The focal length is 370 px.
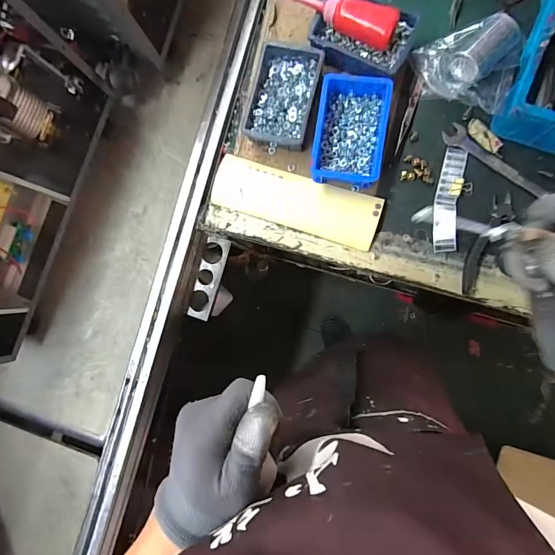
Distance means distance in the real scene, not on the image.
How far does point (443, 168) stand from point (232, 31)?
417 millimetres

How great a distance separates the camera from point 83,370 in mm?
635

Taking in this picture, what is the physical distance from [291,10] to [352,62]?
150 millimetres

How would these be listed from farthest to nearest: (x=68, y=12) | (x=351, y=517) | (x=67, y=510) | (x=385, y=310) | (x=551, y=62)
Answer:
(x=385, y=310) > (x=67, y=510) > (x=68, y=12) > (x=551, y=62) > (x=351, y=517)

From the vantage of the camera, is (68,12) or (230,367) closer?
(68,12)

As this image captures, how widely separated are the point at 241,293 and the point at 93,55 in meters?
0.880

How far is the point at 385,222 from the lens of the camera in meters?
0.562

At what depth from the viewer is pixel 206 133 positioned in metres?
0.621

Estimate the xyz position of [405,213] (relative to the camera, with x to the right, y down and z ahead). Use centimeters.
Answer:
(19.4, -9.7, 55.8)

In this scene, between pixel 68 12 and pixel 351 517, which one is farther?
pixel 68 12

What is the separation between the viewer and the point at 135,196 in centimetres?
62.6

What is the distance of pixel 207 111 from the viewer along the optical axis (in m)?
0.620

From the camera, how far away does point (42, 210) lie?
0.592m

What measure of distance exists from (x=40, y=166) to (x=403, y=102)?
596 millimetres

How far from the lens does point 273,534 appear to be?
0.195 m

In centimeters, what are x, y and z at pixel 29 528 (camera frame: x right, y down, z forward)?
(-43.0, 43.6, 64.0)

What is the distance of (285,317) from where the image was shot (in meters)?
1.335

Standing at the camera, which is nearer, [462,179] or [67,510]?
[462,179]

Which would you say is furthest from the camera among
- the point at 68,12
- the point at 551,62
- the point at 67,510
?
the point at 67,510

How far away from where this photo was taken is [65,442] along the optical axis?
0.638m

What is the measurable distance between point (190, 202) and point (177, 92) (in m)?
0.192

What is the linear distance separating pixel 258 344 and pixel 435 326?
2.015 feet

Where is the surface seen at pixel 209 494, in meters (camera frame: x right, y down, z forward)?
(-0.042, 0.135, 0.229)
